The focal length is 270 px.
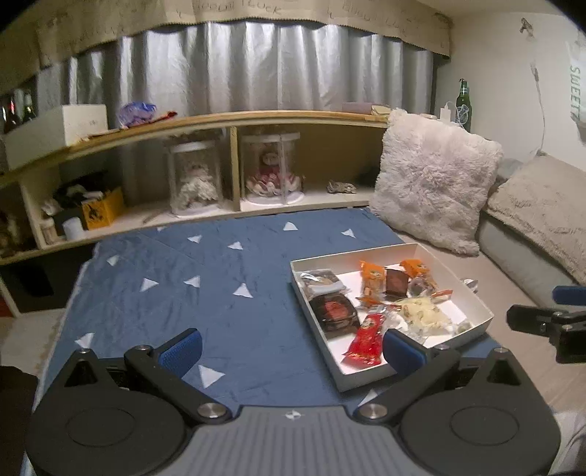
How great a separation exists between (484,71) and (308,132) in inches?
34.22

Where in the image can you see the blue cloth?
[205,278]

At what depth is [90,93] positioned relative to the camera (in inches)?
25.96

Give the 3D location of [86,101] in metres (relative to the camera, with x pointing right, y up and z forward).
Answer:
(-0.780, 0.633, 0.671)

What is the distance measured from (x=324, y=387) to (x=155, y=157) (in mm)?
925

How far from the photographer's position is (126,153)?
2.658 ft

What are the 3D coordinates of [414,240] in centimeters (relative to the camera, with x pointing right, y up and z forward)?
(34.9, 7.7, 72.5)

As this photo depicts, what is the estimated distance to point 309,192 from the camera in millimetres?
908

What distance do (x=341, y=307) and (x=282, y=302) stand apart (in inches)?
4.56

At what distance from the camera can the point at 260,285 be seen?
536 mm

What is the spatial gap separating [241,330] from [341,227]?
40.8 centimetres

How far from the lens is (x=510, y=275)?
0.588 meters

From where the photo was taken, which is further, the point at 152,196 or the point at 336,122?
the point at 152,196

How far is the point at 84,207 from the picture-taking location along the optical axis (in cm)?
66.2

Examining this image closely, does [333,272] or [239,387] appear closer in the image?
[239,387]

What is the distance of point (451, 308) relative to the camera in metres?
0.487

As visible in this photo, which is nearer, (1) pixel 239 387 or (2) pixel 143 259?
(1) pixel 239 387

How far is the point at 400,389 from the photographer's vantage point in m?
0.069
